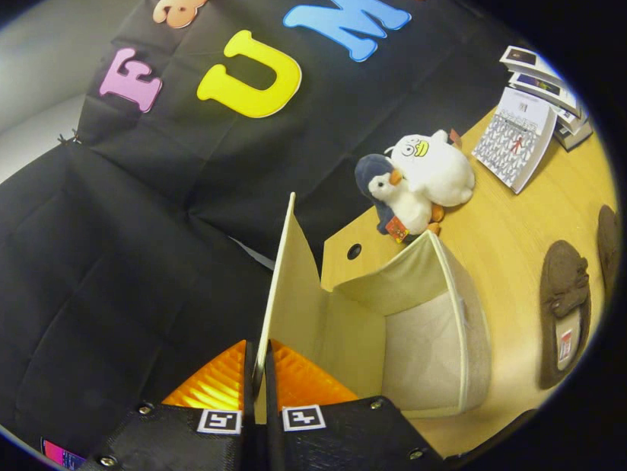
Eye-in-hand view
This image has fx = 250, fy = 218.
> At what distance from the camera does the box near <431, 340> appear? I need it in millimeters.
329 mm
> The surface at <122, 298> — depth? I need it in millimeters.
585 mm
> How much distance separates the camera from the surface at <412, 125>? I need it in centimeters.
68.3 cm
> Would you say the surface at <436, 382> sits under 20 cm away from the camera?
no
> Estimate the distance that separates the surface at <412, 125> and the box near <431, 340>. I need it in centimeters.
68.8 cm
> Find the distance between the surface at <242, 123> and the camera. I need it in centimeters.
72.9 cm
